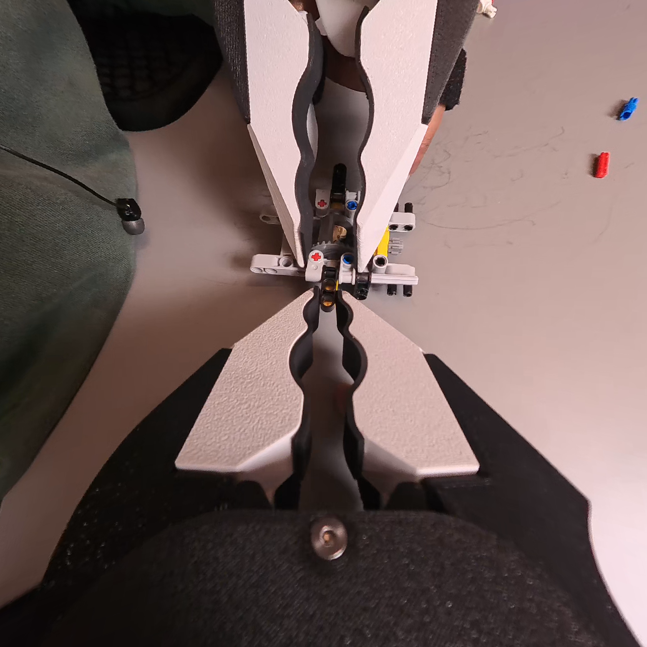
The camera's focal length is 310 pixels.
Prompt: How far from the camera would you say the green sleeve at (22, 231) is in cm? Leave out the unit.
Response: 15.6

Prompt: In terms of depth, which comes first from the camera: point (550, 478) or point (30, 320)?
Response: point (550, 478)

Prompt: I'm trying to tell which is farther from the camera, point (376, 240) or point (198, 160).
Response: point (198, 160)

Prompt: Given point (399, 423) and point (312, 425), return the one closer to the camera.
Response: point (399, 423)

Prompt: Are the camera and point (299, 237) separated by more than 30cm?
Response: No.

